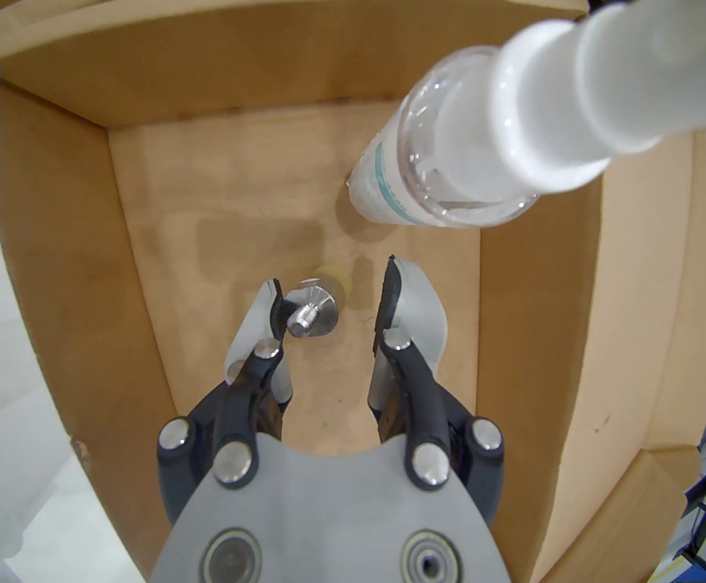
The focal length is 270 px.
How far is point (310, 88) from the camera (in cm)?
11.9
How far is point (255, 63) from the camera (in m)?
0.10
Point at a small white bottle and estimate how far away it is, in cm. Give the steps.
Pixel: (496, 128)
Opposite edges: (508, 41), (560, 192)
Apparent span = sqrt((560 - 508)^2 + (192 - 41)^2) = 160 px
Physical span ≈ 2.4 cm
Distance = focal length * physical span / apparent span = 270 * 2.4 / 160 = 4.0 cm
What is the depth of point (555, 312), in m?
0.12
